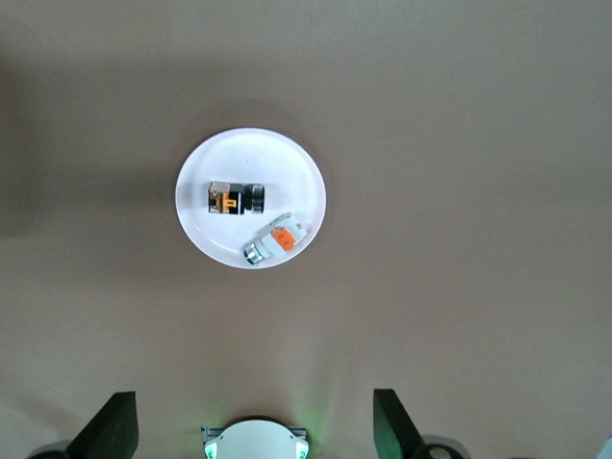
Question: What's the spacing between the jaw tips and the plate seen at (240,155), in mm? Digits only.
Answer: 362

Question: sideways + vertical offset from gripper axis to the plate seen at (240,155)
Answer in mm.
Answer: 34 left, then 136 up

